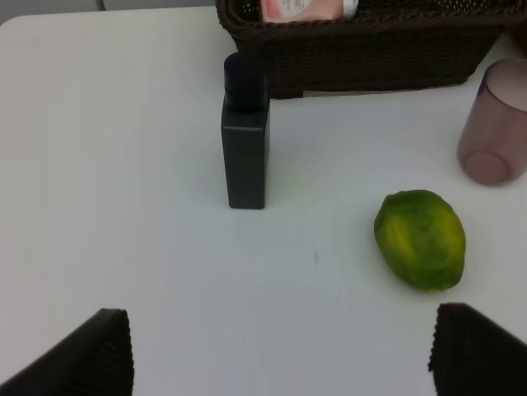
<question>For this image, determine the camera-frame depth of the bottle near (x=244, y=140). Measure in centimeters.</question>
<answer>37.2 cm.</answer>
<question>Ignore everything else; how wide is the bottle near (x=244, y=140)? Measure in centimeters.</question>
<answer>3.5 cm.</answer>
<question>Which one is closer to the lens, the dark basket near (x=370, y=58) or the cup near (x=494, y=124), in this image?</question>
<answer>The cup.</answer>
